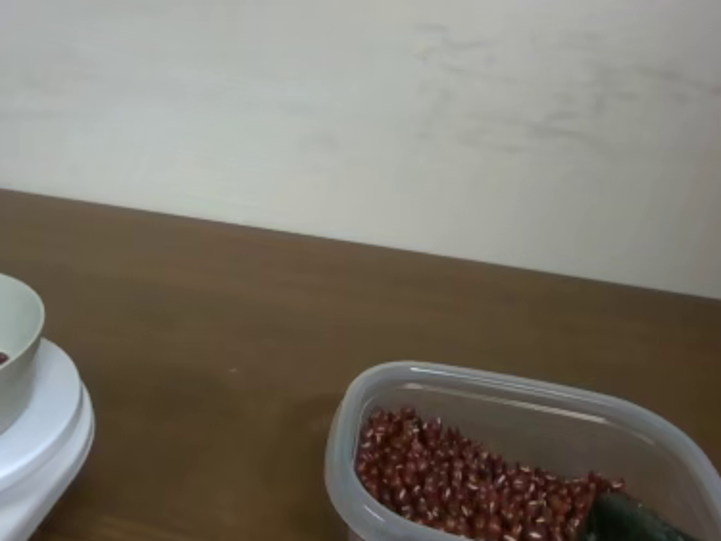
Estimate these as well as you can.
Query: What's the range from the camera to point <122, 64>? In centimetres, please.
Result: 58.3 cm
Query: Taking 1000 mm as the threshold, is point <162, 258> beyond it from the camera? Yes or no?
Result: No
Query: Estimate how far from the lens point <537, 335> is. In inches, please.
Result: 20.5 in
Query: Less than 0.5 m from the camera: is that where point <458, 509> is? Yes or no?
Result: Yes
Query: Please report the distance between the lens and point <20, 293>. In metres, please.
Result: 0.307 m
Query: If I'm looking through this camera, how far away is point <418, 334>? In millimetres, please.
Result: 497 mm
